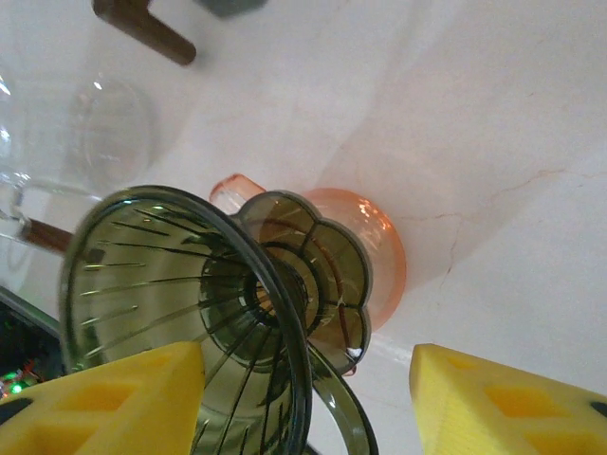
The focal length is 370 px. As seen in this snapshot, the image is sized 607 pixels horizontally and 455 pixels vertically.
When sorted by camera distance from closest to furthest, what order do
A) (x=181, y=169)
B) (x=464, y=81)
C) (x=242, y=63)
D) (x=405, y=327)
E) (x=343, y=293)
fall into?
(x=343, y=293) < (x=464, y=81) < (x=405, y=327) < (x=242, y=63) < (x=181, y=169)

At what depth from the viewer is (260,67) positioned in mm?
274

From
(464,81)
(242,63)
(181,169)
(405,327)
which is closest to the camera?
(464,81)

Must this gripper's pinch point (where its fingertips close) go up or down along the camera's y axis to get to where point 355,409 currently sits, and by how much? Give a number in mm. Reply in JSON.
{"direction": "down", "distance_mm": 25}

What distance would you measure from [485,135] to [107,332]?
218 millimetres

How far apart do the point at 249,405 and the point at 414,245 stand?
14.4 cm

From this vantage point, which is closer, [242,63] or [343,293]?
[343,293]

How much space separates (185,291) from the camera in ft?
0.537

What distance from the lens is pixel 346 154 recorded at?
0.828 ft

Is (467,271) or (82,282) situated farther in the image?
(467,271)

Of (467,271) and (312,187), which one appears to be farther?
(312,187)

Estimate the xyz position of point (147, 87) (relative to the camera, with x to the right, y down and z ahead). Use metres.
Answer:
(-0.135, -0.122, 0.323)

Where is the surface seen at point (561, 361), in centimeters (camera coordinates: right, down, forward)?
(14.7, 7.6, 20.9)

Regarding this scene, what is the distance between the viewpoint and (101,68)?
0.345 m

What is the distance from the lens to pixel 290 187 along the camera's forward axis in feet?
0.893

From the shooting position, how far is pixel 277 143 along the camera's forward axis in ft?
0.899

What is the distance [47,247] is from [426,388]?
31.7cm

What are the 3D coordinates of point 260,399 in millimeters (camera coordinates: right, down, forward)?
(-16, 67, 144)

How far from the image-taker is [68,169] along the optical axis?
1.241ft

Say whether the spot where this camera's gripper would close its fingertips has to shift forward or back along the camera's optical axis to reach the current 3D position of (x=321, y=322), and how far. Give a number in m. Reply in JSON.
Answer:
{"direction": "forward", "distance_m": 0.073}

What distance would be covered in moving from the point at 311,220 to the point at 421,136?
107 mm

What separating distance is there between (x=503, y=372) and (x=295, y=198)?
0.115 meters

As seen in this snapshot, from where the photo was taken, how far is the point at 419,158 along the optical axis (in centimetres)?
23.2

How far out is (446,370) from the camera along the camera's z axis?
74mm

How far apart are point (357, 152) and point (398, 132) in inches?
1.16

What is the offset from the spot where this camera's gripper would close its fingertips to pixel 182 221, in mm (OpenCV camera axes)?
(-43, -36, 36)

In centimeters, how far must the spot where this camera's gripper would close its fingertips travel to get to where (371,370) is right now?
18.3
